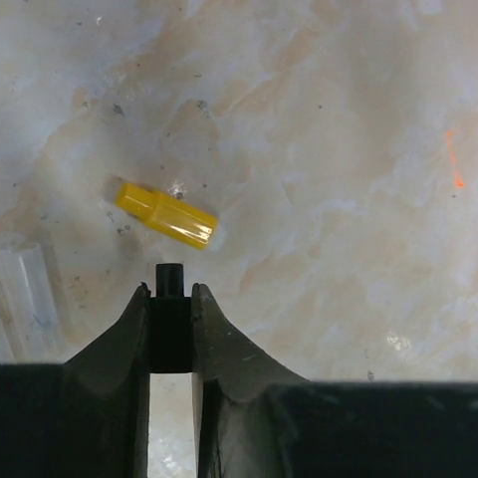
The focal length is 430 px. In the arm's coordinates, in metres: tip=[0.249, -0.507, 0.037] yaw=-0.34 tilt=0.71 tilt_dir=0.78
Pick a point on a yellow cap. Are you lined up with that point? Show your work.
Yellow cap: at (166, 214)
Where the gripper would land if it went straight down: (160, 280)
Gap right in the picture: about -0.001 m
Gap up in the picture: about 0.028 m
Picture right, in the arm's axes = (cos(yaw), sin(yaw)) = (cos(-0.34), sin(-0.34)) = (0.943, -0.333)
Picture up, in the arm's axes = (-sin(yaw), cos(yaw)) = (0.333, 0.943)
Move = gap right * picture right + gap up * picture up = -0.001 * (0.943, -0.333) + 0.028 * (0.333, 0.943) = (0.008, 0.027) m
New position = tip + move = (0.249, -0.507) + (0.008, 0.027) = (0.257, -0.480) m
Length of the move = sqrt(0.008^2 + 0.027^2) = 0.028 m
Lined up (within 0.02 m)? 0.028 >= 0.02, so no
